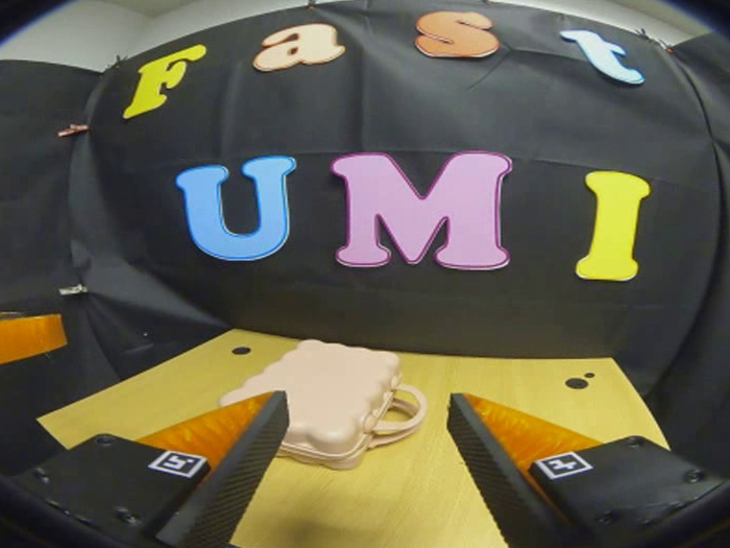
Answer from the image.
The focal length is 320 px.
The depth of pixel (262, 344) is 80.0 centimeters.
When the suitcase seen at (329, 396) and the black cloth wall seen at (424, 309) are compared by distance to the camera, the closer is the suitcase.
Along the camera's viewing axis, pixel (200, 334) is 87.3 centimeters out.
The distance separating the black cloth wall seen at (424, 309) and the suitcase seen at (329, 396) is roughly 37.2 centimeters.
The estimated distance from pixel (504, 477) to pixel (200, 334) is 98.9 centimeters.
